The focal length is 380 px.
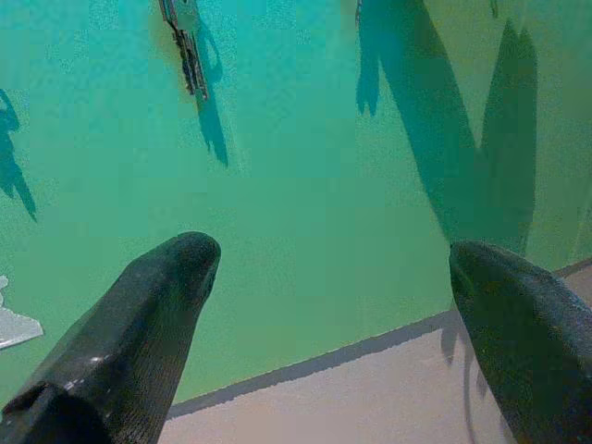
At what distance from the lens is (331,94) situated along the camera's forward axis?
231mm

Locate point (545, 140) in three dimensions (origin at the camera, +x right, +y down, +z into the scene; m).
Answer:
(0.203, -0.067, 0.311)

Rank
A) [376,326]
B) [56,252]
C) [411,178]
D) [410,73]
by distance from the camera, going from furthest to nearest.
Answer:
[376,326] → [411,178] → [410,73] → [56,252]

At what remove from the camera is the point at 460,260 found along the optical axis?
9.6cm

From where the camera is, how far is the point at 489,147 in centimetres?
29.4

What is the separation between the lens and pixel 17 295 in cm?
21.6

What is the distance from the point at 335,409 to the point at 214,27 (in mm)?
359

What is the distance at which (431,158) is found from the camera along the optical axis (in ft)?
0.914

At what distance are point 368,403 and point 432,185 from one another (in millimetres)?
253

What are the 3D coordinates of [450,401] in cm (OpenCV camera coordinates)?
(19.0, 22.7, 47.1)

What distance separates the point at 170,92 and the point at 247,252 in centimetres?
11.2

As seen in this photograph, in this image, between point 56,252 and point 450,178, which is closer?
point 56,252

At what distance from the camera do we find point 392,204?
0.285m

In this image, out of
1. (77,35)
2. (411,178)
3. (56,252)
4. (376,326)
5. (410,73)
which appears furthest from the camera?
(376,326)

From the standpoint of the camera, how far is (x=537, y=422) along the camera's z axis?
0.068 metres

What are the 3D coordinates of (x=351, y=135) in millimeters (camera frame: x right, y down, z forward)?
(34, -56, 248)

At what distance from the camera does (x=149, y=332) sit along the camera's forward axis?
64mm

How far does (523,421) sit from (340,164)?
19.8 centimetres

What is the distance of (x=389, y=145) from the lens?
26.2 cm

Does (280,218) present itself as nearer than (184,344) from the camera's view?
No

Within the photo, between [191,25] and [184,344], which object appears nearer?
[184,344]

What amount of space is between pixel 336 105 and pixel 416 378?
0.323 m

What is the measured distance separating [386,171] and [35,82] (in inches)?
8.27
